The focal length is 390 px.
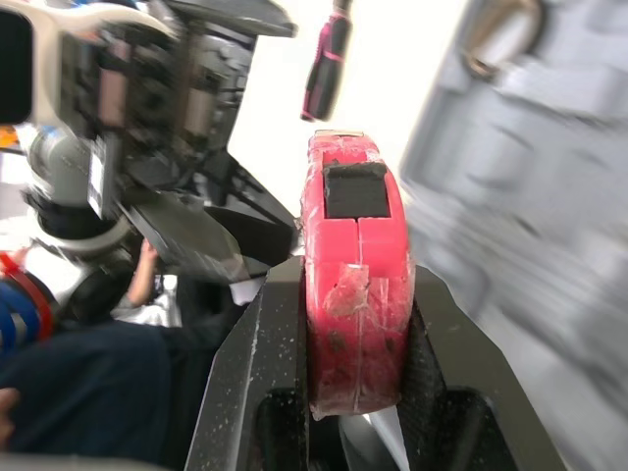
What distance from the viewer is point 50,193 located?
25.4 centimetres

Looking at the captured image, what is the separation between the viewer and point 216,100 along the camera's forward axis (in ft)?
0.572

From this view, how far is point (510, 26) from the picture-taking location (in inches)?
7.48

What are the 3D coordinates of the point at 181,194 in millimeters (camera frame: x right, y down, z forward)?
(-60, -19, 171)

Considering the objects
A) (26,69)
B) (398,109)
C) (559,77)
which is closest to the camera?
(26,69)

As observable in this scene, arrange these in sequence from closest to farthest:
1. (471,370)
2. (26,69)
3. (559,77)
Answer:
(471,370), (26,69), (559,77)

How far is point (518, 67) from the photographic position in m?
0.183

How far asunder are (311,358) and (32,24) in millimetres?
158

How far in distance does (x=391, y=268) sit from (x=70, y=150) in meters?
0.251

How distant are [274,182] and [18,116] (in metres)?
0.337

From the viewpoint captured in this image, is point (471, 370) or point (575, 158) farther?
point (575, 158)

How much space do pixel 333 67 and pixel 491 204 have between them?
0.238m

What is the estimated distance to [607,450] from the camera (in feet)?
0.429

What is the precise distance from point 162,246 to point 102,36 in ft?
0.281

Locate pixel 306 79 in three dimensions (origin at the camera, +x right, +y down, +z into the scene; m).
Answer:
(-0.009, -0.174, 0.423)

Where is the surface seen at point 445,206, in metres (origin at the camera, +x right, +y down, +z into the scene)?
(0.072, -0.017, 0.210)

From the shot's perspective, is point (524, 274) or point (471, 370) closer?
point (471, 370)

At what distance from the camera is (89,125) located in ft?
0.506

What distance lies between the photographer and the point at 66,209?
0.873 feet

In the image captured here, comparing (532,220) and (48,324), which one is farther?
(48,324)

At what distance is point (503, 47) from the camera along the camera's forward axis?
192mm

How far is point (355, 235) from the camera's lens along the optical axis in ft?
0.215

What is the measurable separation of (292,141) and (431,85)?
231 millimetres
